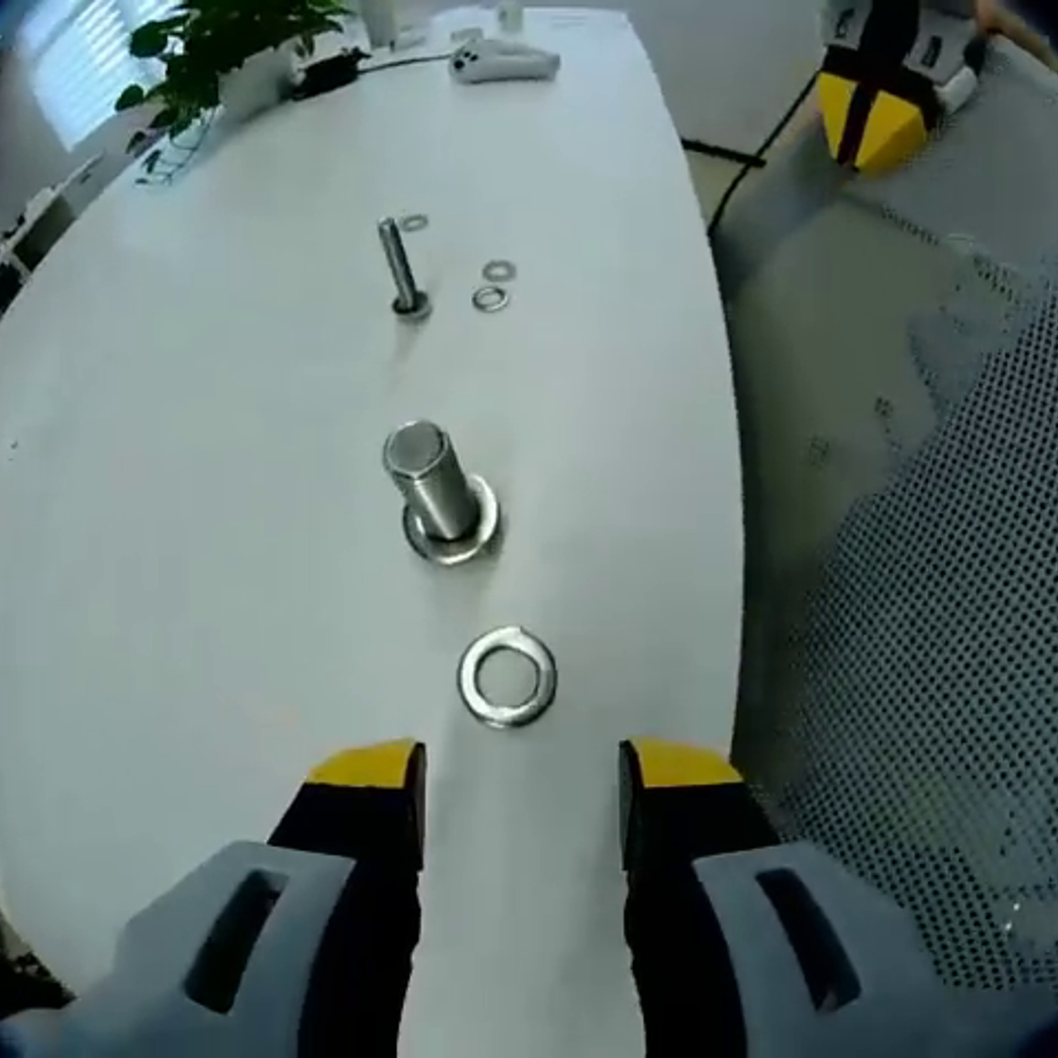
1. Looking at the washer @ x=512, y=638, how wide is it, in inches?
1.4
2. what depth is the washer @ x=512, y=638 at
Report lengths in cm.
17.0
